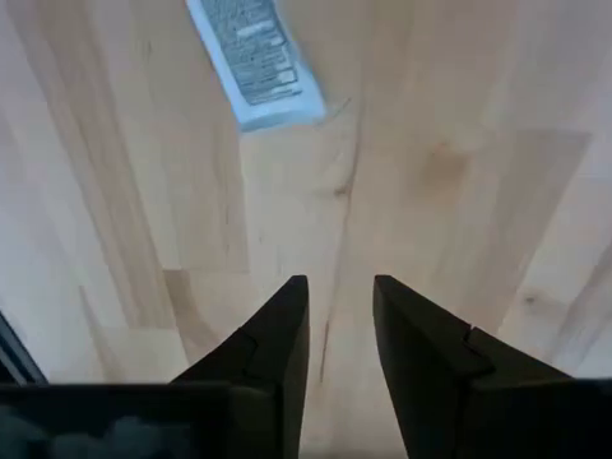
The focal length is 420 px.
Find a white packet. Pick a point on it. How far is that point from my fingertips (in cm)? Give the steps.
Where the fingertips would meet: pixel (350, 299), depth ≈ 10.9 cm
White packet: pixel (265, 75), depth ≈ 14.0 cm
Forward = object depth - fingertip depth = 14.0 - 10.9 = 3.1 cm
Right of the fingertips ≈ -2.6 cm
Down from the fingertips ≈ -7.0 cm
Total distance = √(forward² + right² + down²) = √(3.1² + (-2.6)² + (-7.0)²) = 8.1 cm
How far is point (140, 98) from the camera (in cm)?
15.1
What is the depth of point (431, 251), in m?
0.20
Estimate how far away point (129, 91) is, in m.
0.15
